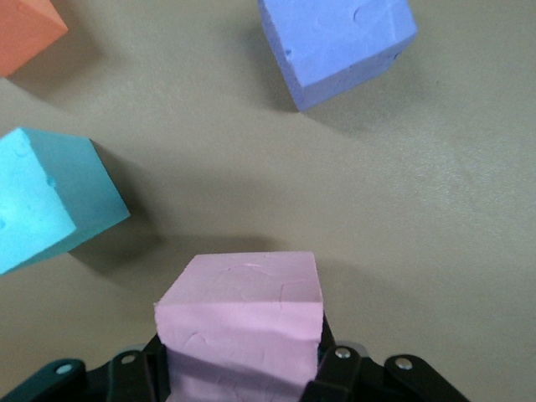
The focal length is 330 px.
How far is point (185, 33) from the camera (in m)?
0.21
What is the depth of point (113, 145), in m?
0.22
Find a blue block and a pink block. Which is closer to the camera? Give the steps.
Blue block: at (60, 198), depth ≈ 16.9 cm
Pink block: at (239, 318), depth ≈ 11.6 cm
Compare the depths: 11.6 < 16.9
Closer: pink block
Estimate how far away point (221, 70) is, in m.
0.21
